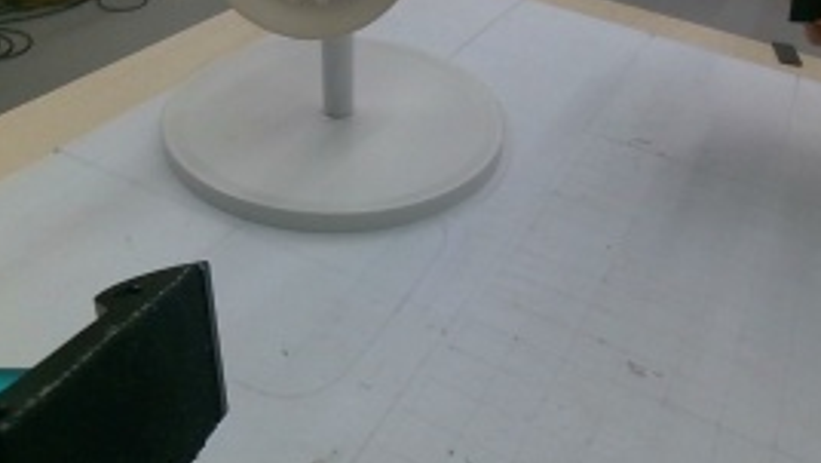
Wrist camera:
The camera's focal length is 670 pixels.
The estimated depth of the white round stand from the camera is 39.2 centimetres.
